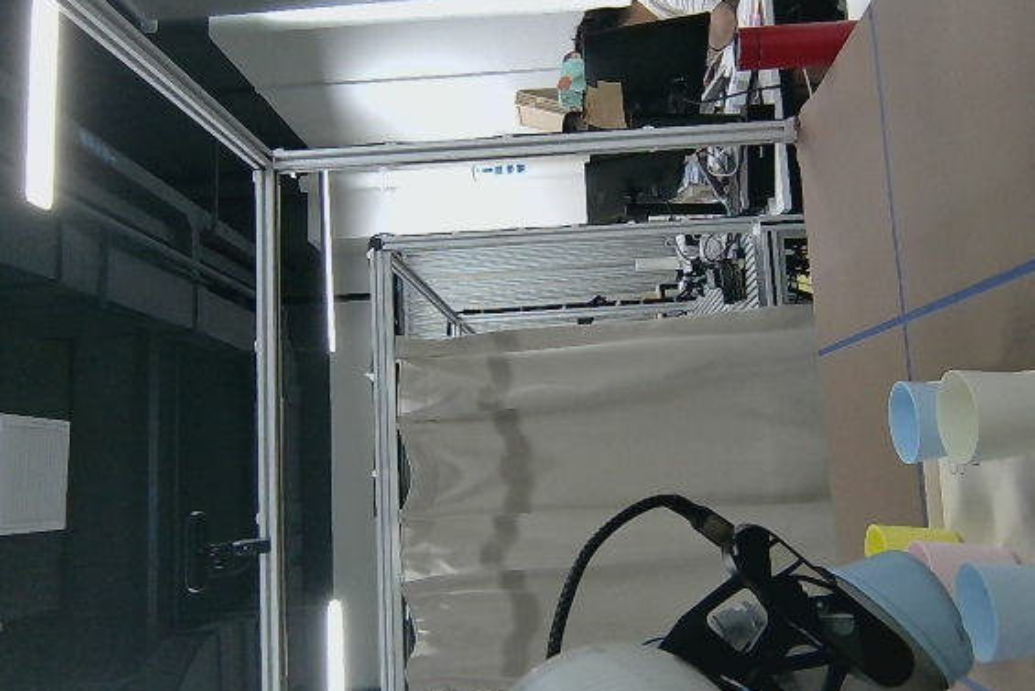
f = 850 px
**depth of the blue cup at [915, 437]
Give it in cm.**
About 77.0 cm

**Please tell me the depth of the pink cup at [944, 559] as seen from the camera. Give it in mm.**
About 737 mm

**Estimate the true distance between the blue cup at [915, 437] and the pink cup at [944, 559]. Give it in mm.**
About 109 mm

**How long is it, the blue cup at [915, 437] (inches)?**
About 2.8 in

